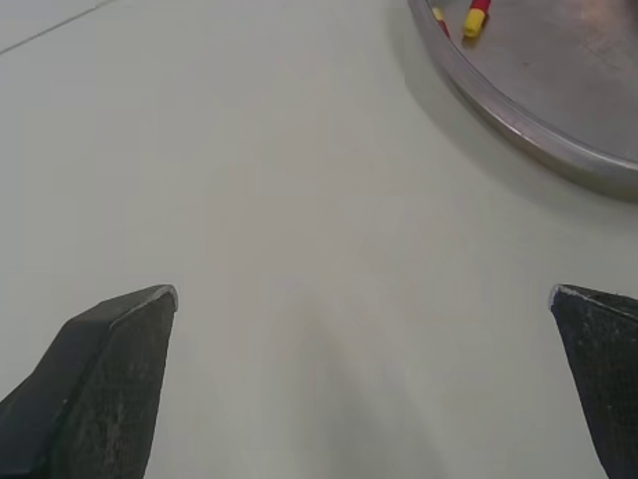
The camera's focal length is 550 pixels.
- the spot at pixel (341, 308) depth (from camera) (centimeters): 19
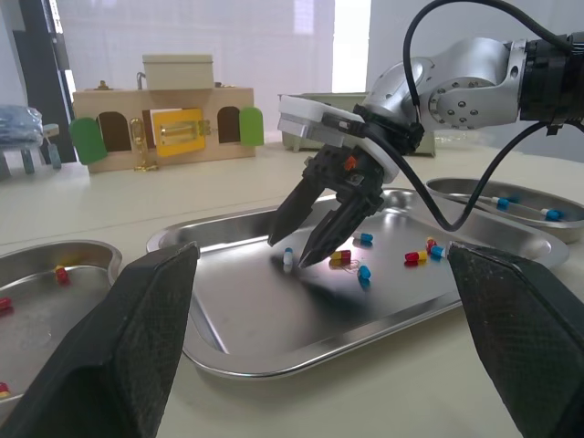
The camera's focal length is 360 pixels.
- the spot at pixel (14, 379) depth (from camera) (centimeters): 20
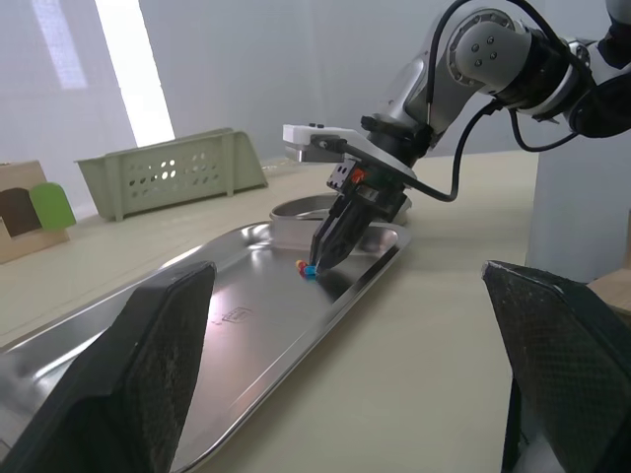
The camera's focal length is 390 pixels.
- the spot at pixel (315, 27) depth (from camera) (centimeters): 94
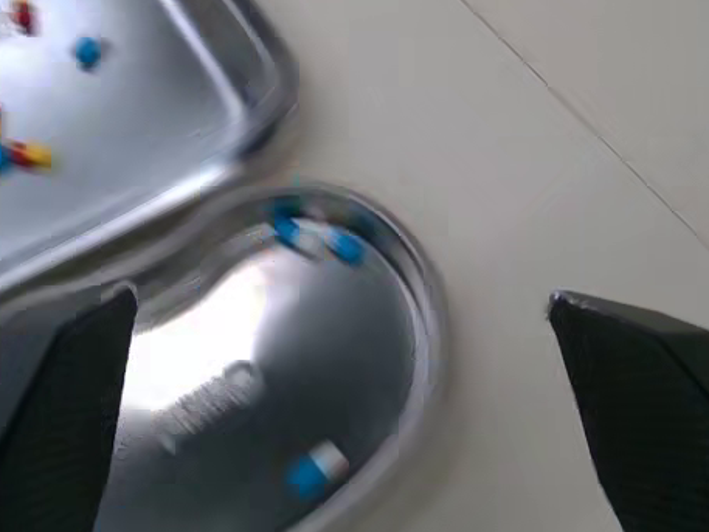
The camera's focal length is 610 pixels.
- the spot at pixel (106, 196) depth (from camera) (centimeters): 25
